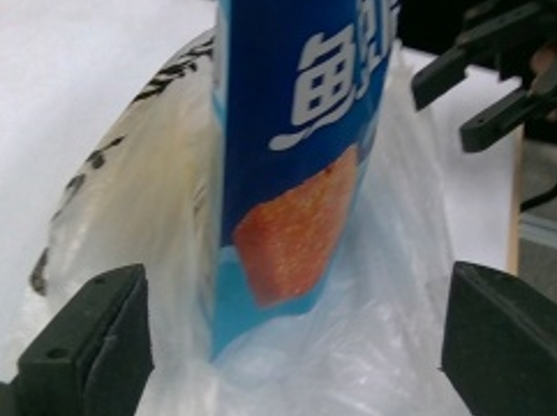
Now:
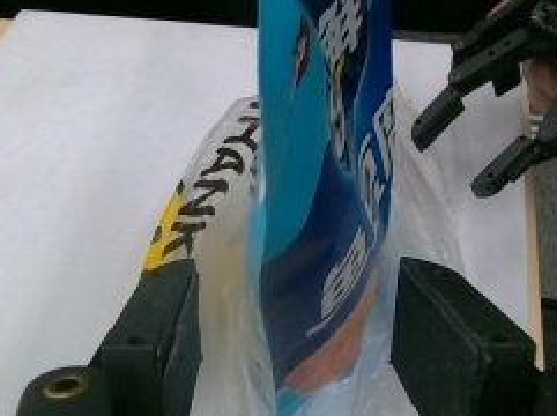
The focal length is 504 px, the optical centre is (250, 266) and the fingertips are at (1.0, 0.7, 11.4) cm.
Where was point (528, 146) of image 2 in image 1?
[522, 99]
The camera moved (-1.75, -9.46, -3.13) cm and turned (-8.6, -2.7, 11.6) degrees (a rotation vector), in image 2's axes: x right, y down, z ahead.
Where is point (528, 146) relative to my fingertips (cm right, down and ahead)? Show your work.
Match in image 1: (522, 99)
Lens distortion: small
With the camera's turn undone = (522, 99) rotated by (8.6, 2.7, -11.6) degrees = (524, -57)
Shift in y = -57 - 146 = -203 px
Pixels from centre = -57 - 266 = -323 px
Depth = (focal length · move down - pixels from centre · move ahead) / shift = (504 · (-9.46) - (-323) · (-3.13)) / (-203) = (-4767.84 - 1010.99) / (-203) = -5778.83 / (-203) = 28.5 cm
Right of the camera ≈ 15.9 cm
Down from the camera ≈ -6.8 cm
From the fingertips = (right, down, depth) - fingertips = (15.9, -6.8, 28.5) - (1.0, 0.7, 11.4) = (14.9, -7.5, 17.1) cm
Between the fingers? no
